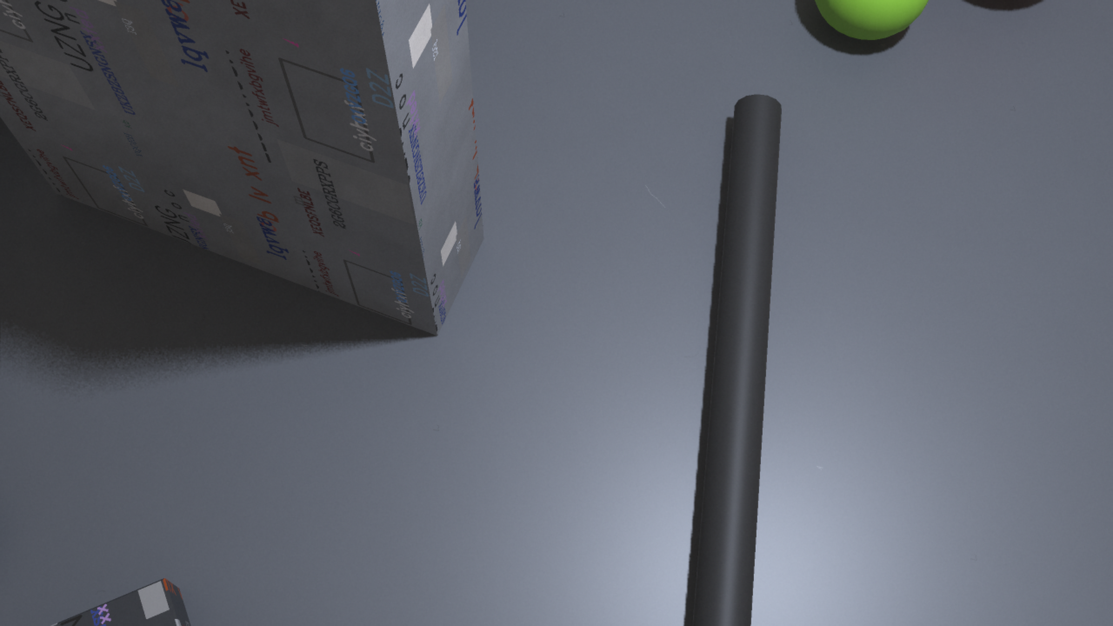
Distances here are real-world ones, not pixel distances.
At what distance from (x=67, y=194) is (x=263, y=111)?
213 millimetres

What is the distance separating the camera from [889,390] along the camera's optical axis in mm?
549

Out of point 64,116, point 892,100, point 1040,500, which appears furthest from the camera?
point 892,100

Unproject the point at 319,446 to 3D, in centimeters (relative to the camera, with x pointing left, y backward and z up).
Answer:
(11.1, -53.1, -6.2)

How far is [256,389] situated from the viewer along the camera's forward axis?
1.778ft

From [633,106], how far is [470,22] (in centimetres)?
10.6

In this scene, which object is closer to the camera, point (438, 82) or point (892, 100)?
point (438, 82)

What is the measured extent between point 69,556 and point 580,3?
392 mm

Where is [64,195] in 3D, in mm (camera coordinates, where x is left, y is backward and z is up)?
(252, -581, 60)

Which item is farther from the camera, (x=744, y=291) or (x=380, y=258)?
(x=744, y=291)

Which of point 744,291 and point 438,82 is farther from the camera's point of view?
point 744,291

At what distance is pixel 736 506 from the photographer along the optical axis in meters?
0.50

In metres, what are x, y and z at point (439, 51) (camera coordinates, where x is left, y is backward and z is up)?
(0.042, -0.406, 0.094)

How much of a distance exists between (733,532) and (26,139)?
14.72 inches

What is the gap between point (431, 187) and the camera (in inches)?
17.96

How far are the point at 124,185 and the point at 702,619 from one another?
33.3 centimetres

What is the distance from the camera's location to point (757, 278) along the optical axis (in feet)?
1.79

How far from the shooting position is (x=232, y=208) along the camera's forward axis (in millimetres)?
512

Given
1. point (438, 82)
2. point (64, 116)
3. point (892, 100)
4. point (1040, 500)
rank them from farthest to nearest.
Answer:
point (892, 100)
point (1040, 500)
point (64, 116)
point (438, 82)

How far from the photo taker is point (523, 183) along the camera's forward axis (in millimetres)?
593

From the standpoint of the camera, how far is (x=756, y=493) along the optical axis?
505mm

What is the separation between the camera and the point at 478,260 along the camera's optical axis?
1.882 feet

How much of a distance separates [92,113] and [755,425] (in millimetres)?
319
